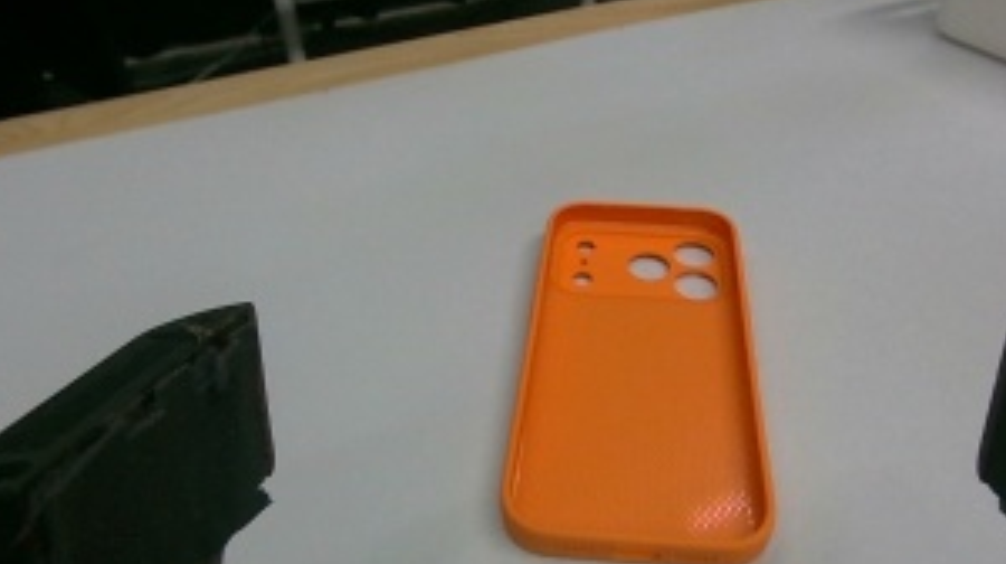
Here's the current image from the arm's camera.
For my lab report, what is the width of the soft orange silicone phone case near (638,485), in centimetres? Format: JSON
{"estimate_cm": 7.7}

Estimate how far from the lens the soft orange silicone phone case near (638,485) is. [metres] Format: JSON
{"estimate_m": 0.211}

